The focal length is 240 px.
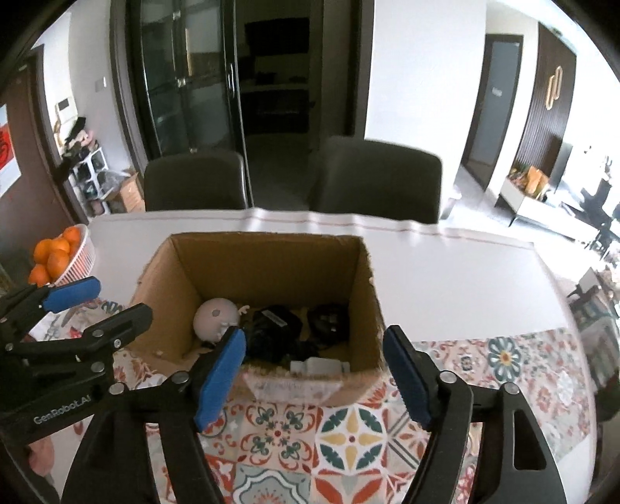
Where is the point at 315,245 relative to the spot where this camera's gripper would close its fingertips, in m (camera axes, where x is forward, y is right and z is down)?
(0.122, 0.001, -0.059)

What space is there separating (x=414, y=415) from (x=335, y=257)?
0.202 m

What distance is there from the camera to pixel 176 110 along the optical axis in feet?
3.599

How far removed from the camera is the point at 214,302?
322mm

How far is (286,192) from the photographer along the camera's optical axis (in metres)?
1.895

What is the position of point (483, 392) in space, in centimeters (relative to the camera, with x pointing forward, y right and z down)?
(6.7, 6.7, 4.9)

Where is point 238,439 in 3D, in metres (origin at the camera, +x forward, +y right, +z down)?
(0.232, -0.094, 0.216)

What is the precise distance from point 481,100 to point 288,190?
3015mm

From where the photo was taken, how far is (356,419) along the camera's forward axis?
255 mm

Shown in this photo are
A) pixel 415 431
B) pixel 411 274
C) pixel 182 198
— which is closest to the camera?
pixel 415 431

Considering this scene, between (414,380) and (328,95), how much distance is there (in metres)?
1.493

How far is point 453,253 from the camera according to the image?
0.455 m

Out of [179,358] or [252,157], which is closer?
[179,358]

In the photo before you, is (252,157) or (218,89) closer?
(218,89)

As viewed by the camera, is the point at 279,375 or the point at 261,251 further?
the point at 261,251

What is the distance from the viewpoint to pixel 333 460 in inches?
8.59

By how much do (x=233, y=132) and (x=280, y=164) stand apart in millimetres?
1070

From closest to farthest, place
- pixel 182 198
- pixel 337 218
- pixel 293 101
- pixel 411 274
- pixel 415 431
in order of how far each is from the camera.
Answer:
1. pixel 415 431
2. pixel 411 274
3. pixel 337 218
4. pixel 182 198
5. pixel 293 101

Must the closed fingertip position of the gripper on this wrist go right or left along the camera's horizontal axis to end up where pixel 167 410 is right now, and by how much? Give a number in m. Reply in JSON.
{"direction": "left", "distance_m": 0.049}

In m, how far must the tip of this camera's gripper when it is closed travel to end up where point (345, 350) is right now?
0.198

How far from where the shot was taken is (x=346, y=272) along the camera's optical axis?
0.919 ft

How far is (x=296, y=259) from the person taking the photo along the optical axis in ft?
0.888

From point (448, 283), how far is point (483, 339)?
0.417ft

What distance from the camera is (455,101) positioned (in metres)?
0.870

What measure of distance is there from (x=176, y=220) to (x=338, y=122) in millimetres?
1163

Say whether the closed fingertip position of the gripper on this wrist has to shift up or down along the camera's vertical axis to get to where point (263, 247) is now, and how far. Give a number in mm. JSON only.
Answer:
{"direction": "up", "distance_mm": 57}

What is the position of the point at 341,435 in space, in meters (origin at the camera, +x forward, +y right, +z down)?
(0.241, 0.034, 0.208)
